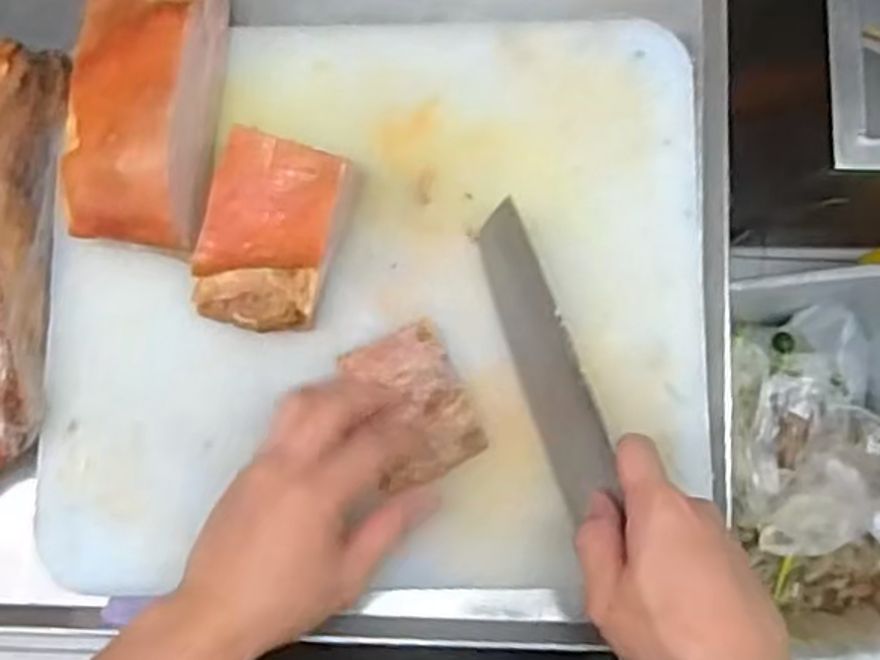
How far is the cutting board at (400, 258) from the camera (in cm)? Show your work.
Endpoints: (49, 317), (704, 317)
Physical size ≈ 39.4 cm
Size in pixels = 704 - 49 = 655 px
Focal length ≈ 950 px
Depth = focal length · physical size / size in pixels = 950 · 39.4 / 655 = 57.1 cm
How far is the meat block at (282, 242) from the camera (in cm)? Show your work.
Endpoints: (295, 142), (238, 328)
Physical size ≈ 11.1 cm
Size in pixels = √((295 - 238)² + (328 - 142)²) = 195 px
Depth = focal length · physical size / size in pixels = 950 · 11.1 / 195 = 54.1 cm
